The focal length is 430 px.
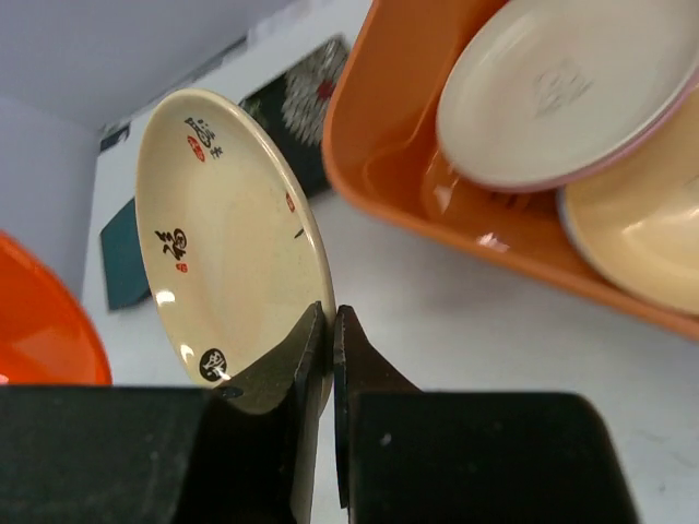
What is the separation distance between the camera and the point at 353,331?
0.116 metres

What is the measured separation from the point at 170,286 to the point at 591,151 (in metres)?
0.292

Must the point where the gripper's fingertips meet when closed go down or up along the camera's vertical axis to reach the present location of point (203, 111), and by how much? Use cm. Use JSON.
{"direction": "up", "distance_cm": 7.7}

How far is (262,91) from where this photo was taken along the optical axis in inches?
23.22

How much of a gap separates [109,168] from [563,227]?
0.818 metres

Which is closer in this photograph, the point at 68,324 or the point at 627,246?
the point at 68,324

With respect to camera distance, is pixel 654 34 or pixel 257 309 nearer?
pixel 257 309

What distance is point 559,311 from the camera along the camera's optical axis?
1.184 ft

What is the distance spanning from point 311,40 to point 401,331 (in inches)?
16.88

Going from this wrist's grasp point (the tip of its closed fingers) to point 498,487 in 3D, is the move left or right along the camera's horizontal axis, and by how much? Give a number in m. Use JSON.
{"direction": "right", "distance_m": 0.017}

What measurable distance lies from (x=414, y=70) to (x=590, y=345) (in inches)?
10.72

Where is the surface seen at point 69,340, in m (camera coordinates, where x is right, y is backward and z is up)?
(-0.146, -0.220, -0.037)

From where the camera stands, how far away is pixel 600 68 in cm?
32.1

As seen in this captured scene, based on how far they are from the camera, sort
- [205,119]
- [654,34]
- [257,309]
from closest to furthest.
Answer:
1. [205,119]
2. [257,309]
3. [654,34]

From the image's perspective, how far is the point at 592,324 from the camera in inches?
13.64

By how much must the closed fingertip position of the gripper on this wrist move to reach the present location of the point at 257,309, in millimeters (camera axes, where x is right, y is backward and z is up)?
(-35, -43, -2)

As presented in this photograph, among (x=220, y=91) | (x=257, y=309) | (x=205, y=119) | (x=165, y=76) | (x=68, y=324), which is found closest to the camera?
(x=205, y=119)

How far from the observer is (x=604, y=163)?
0.289 m

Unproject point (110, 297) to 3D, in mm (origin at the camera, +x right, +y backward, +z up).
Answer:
(-399, -709, -48)

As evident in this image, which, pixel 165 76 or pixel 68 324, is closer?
pixel 68 324

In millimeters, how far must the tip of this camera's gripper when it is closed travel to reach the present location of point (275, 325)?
43

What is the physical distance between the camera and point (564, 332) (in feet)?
1.170

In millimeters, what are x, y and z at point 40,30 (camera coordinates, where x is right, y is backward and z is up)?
(-482, -661, 373)

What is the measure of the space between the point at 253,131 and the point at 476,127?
11.27 inches

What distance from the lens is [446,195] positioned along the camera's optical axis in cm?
41.8

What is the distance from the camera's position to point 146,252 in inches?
8.77

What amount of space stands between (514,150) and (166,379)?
55.0cm
